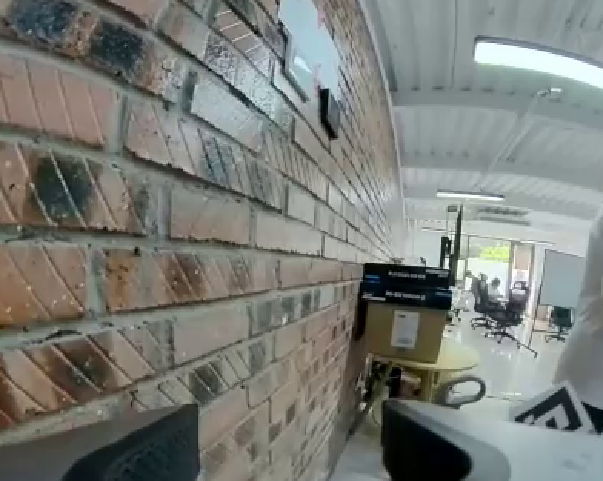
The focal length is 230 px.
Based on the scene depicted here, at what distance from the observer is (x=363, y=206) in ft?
3.004

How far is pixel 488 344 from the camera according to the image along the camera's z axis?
2.756m

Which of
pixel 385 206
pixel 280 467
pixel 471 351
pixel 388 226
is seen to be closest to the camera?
pixel 280 467

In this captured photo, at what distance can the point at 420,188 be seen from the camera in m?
4.380

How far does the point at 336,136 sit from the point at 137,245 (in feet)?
1.635

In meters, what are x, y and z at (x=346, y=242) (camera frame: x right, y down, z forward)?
(0.136, 0.003, 0.699)

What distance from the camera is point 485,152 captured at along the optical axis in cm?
279.3

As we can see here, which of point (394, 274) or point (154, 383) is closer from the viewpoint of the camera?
point (154, 383)

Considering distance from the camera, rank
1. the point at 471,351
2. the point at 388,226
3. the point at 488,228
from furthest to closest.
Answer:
the point at 488,228, the point at 388,226, the point at 471,351

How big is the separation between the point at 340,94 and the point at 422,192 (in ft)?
14.538

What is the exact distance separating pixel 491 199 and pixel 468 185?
0.558 metres

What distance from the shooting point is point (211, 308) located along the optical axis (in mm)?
222

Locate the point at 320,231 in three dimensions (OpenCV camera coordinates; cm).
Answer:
(4.1, -2.0, 49.5)

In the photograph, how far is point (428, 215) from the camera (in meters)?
5.173

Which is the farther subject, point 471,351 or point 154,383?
point 471,351

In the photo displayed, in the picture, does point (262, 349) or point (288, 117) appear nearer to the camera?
point (262, 349)

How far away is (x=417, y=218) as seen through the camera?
17.295ft

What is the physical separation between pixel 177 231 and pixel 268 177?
6.22 inches

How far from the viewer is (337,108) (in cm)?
53.7

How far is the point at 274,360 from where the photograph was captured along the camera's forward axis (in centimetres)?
33.5

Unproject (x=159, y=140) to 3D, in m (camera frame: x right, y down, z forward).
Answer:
(-0.113, -0.086, 0.170)

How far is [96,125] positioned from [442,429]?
0.250 meters

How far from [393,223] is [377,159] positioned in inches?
46.24
